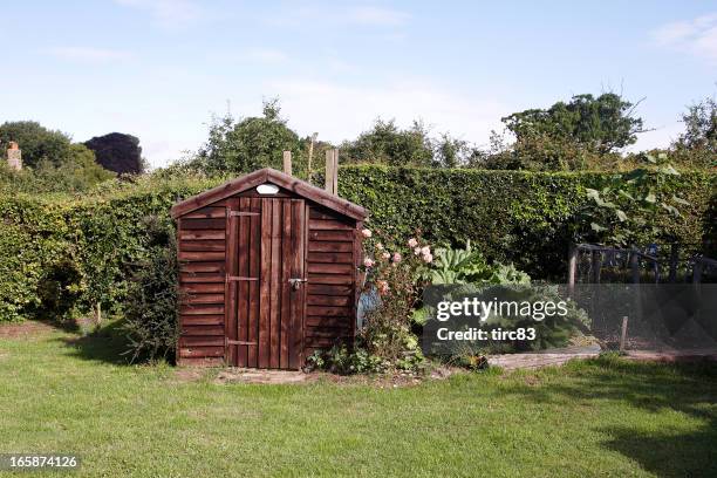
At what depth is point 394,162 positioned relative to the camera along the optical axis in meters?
19.1

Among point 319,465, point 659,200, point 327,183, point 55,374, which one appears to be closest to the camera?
point 319,465

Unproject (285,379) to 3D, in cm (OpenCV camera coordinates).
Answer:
(-85, 163, 800)

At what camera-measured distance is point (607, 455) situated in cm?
553

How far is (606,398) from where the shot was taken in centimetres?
711

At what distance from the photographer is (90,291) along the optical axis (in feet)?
37.9

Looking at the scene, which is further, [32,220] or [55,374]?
[32,220]

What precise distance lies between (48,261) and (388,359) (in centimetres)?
665

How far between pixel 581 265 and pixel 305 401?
607 cm

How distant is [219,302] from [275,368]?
1061mm

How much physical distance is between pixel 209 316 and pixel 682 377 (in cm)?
562

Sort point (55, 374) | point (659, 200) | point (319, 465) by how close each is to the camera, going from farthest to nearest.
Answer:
1. point (659, 200)
2. point (55, 374)
3. point (319, 465)

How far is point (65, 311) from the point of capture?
12.0 m

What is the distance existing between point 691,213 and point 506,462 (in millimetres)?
8762

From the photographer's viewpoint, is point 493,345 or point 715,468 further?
point 493,345

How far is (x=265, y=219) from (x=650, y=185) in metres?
7.72

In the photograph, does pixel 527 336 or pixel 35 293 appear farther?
pixel 35 293

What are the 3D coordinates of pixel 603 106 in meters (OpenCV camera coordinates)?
(14.94, -8.09, 41.78)

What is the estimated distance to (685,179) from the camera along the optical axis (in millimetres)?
12930

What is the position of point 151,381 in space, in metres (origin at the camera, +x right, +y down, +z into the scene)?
(-2.35, 1.62, 7.80)

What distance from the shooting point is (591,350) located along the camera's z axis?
339 inches

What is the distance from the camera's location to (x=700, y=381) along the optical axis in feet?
25.4

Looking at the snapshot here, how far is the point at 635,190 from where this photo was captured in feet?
40.0
